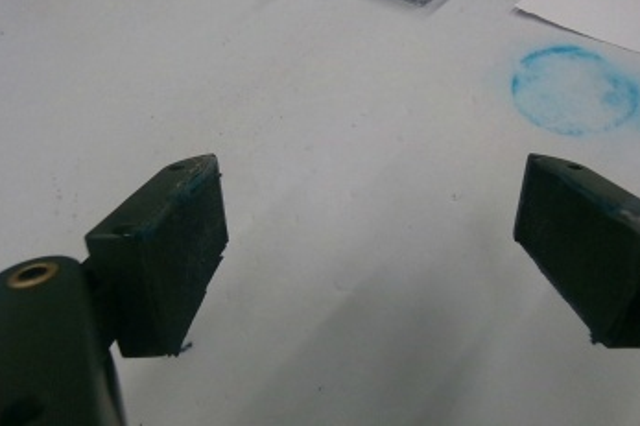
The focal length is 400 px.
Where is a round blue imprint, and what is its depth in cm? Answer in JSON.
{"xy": [576, 98], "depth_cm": 15.5}
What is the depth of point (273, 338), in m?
0.125
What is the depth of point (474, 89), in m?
0.165
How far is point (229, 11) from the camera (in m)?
0.226
